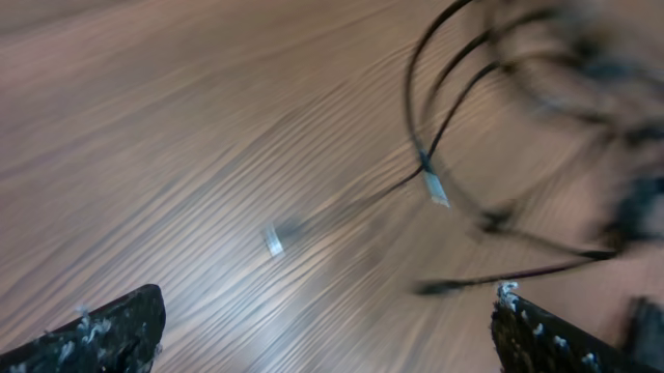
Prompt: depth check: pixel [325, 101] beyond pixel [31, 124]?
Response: Yes.

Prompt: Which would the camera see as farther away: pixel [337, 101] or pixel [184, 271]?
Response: Pixel [337, 101].

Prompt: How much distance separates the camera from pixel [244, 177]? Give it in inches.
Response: Around 14.9 in.

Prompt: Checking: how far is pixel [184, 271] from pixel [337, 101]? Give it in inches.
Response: Around 11.4 in.

